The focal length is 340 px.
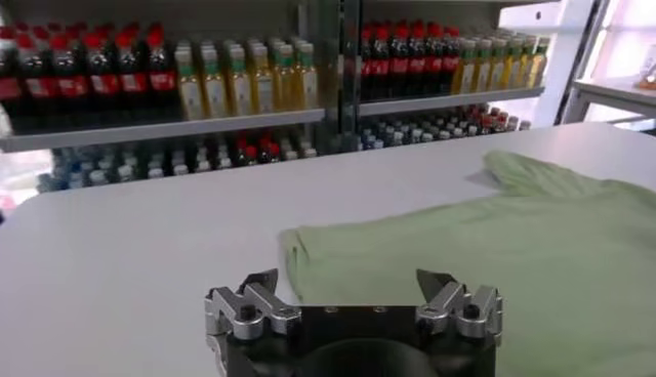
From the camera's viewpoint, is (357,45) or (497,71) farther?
(497,71)

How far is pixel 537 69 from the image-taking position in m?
1.360

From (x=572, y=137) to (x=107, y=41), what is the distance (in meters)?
1.160

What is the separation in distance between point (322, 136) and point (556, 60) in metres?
1.608

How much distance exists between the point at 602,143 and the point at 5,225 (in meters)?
1.018

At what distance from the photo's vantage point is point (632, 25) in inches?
81.82

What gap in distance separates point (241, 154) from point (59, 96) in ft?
1.622

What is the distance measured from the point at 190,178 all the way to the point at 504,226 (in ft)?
1.510

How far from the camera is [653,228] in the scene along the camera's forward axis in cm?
43.6

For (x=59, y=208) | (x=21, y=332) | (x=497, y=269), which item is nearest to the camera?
(x=21, y=332)

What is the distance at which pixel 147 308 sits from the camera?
0.314 meters

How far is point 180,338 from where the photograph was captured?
0.945 feet

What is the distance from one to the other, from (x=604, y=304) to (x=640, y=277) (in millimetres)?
75

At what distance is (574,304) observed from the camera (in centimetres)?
32.6

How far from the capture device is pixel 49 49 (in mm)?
840

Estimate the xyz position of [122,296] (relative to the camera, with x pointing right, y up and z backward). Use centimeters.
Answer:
(-20.0, -10.0, -32.7)

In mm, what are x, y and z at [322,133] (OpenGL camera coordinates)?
(-21, 211, -1190)

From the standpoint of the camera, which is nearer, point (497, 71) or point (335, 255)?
point (335, 255)

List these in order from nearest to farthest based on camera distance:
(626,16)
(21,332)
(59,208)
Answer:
(21,332), (59,208), (626,16)

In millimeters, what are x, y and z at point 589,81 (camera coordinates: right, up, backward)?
(979, 420, -1253)

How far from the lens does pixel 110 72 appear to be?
880mm

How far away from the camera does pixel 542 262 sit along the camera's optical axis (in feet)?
1.243

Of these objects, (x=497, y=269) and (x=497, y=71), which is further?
(x=497, y=71)
